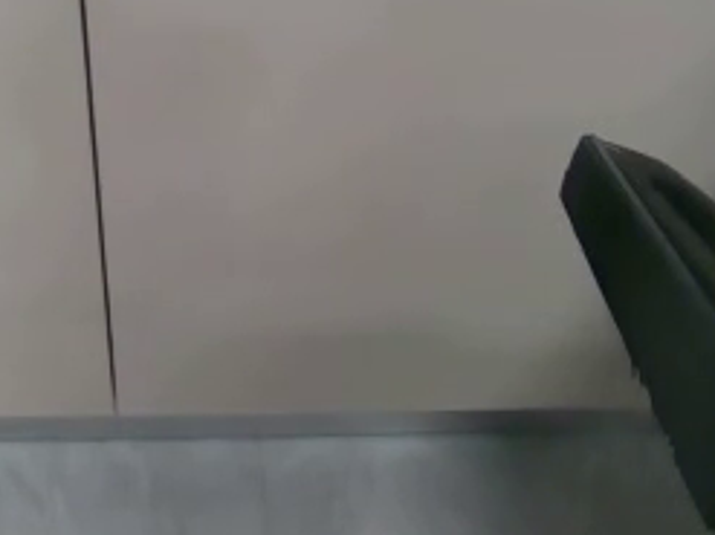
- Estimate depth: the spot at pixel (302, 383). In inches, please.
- Approximately 28.7in.
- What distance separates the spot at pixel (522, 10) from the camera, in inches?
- Approximately 19.9in.
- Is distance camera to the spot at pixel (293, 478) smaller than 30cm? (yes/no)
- No.
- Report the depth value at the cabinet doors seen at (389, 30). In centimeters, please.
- Approximately 50.0cm.
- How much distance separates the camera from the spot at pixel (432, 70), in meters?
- Approximately 0.525m.
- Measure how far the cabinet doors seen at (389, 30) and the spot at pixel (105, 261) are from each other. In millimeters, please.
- Approximately 236mm.
